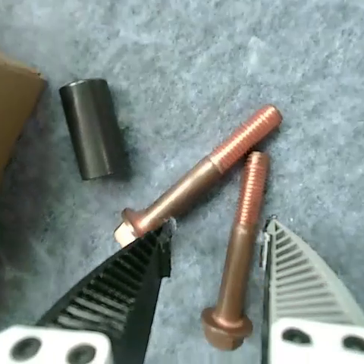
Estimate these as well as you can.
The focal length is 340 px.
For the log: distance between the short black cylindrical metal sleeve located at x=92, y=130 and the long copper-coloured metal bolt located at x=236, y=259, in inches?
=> They're about 2.8in apart.
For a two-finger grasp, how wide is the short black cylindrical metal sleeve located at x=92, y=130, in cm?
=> roughly 1.8cm
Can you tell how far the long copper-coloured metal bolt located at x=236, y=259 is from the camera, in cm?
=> About 13.0cm from the camera.
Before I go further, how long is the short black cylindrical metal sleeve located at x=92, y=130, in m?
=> 0.035m.
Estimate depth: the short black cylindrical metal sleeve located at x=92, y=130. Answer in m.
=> I'd estimate 0.122m.
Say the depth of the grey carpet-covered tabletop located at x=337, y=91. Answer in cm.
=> Its depth is about 12.6cm.
